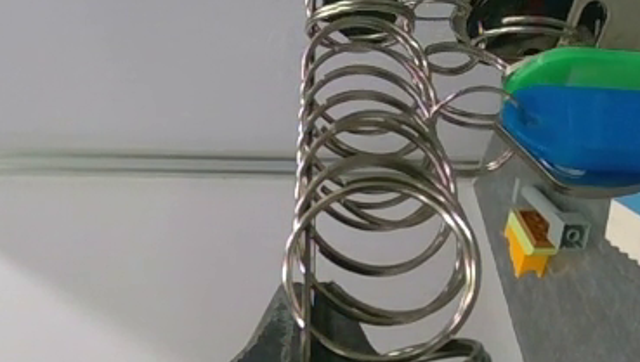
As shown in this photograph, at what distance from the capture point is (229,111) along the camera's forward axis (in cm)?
104.2

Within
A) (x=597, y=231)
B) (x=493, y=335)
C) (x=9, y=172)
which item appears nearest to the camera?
(x=597, y=231)

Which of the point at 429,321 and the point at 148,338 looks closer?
the point at 148,338

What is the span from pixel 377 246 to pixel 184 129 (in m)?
0.32

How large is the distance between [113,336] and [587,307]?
561 mm

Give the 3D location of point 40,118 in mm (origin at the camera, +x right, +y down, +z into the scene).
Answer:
(-381, -84, 1023)

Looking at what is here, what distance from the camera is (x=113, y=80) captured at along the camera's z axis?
985mm

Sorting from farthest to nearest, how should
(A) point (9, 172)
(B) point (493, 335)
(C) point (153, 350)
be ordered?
(A) point (9, 172), (B) point (493, 335), (C) point (153, 350)

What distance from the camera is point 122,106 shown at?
3.339 feet

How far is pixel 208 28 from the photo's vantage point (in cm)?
93.5

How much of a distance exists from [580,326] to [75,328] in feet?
1.97

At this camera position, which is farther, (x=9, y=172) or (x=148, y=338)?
(x=9, y=172)

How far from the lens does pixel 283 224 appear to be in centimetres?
106.9

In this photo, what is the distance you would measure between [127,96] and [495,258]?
0.55 metres

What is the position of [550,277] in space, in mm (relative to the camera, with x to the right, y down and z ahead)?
(269, 114, 873)

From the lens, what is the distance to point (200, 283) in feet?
3.25

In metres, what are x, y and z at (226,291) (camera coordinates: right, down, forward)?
(-0.124, 0.147, 0.989)

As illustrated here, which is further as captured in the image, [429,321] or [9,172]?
[9,172]

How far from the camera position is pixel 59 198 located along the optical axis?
1048 millimetres

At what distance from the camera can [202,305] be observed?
97.1 centimetres

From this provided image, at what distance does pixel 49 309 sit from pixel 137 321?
0.369 ft

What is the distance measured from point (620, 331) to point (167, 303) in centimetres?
54.6

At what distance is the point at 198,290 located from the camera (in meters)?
0.98
